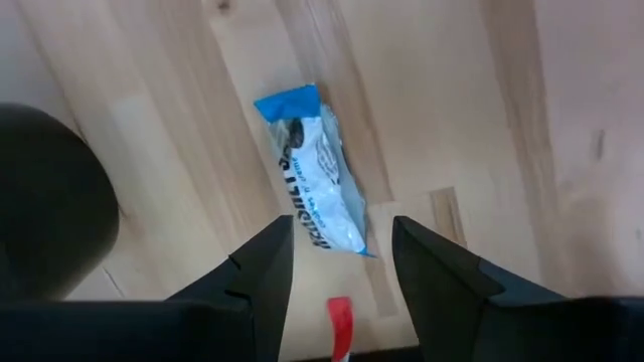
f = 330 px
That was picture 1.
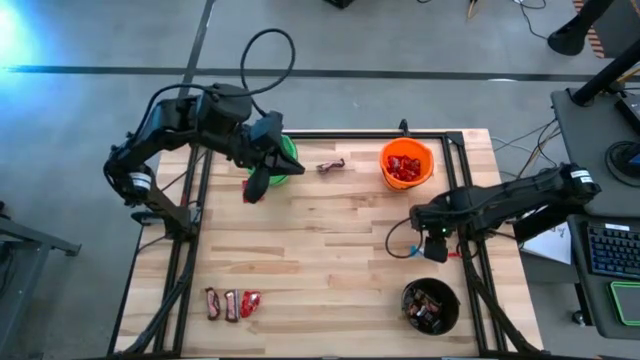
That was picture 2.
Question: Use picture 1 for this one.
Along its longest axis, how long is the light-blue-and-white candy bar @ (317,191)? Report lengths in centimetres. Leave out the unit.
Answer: 7.9

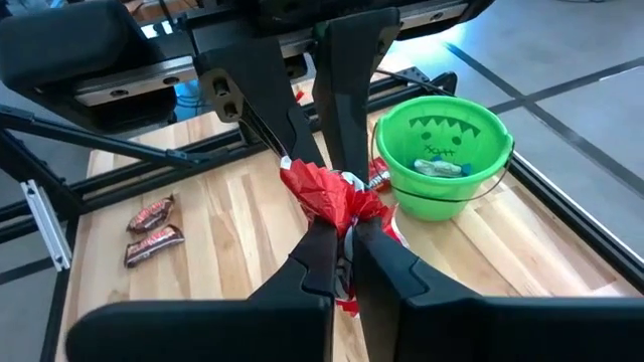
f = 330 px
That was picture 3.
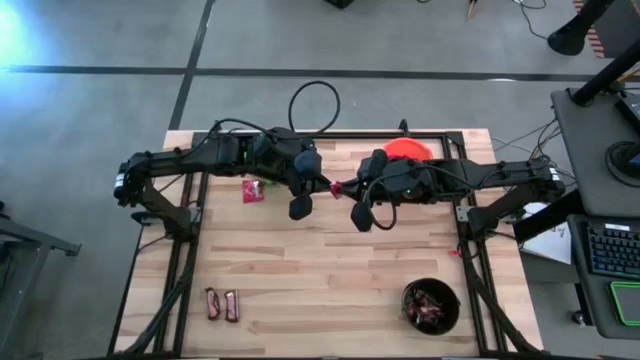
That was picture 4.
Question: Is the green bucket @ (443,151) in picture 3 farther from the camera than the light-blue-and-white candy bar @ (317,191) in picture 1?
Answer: Yes

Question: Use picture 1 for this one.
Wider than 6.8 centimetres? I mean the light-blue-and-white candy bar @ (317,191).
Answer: No

